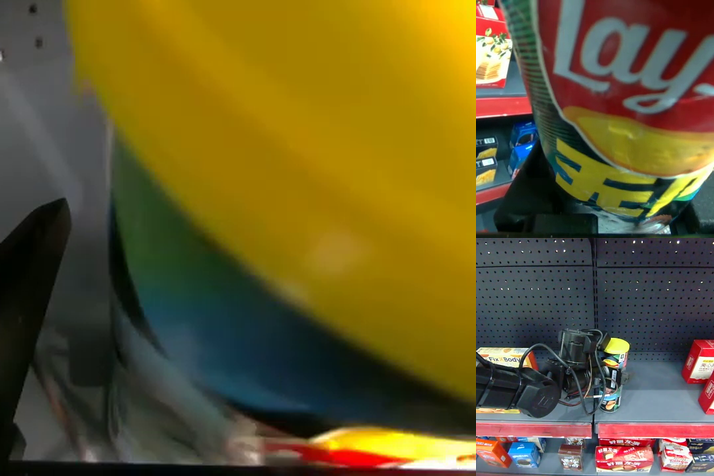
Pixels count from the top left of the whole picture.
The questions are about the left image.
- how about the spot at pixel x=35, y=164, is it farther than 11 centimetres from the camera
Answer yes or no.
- Yes
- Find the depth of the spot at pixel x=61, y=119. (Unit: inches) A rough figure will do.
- 10 inches
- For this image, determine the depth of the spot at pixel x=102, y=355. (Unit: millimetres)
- 198 millimetres
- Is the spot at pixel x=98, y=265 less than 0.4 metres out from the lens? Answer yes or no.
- Yes
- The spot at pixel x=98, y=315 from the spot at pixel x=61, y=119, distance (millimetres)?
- 121 millimetres
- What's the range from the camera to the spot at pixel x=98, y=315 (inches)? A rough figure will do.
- 8 inches
